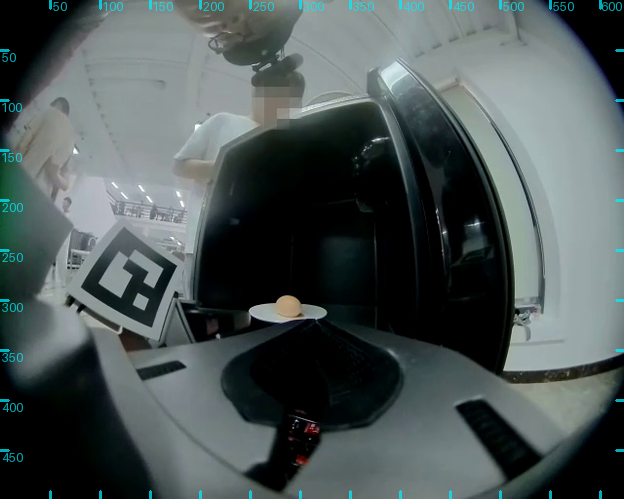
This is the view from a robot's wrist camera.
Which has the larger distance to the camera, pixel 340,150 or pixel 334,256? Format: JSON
{"result": "pixel 334,256"}

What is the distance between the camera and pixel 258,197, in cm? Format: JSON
{"result_cm": 35.2}

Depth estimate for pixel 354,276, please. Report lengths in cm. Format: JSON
{"result_cm": 41.3}

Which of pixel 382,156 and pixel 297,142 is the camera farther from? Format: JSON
{"result": "pixel 297,142"}

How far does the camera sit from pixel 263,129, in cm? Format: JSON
{"result_cm": 22.3}

